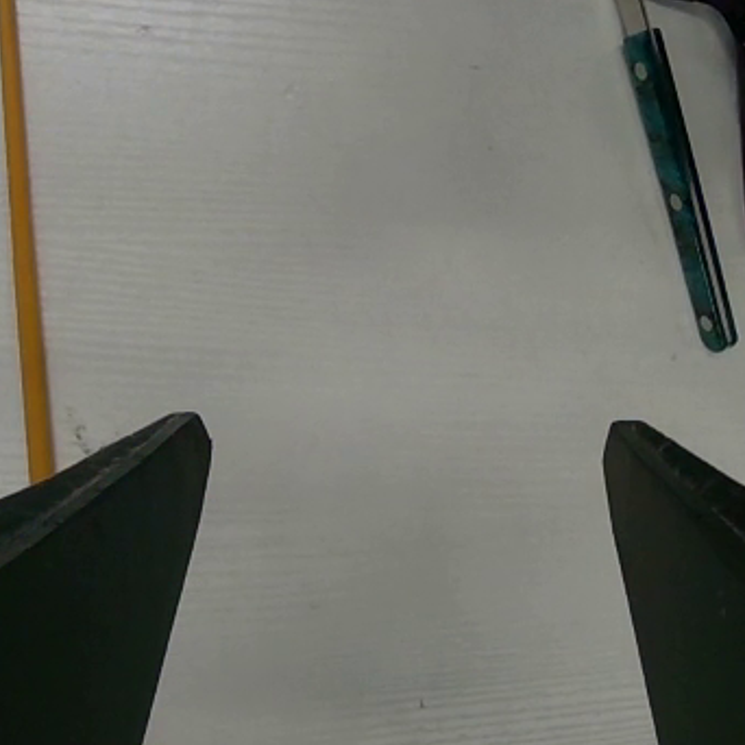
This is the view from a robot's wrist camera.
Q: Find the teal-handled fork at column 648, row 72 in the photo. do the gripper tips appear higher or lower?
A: lower
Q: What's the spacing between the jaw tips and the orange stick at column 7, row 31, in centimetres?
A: 18.4 centimetres
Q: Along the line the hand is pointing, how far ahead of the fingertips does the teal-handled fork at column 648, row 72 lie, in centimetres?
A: 16.7 centimetres
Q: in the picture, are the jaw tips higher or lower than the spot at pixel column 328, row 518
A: higher
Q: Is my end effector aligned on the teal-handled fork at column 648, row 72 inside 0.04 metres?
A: no
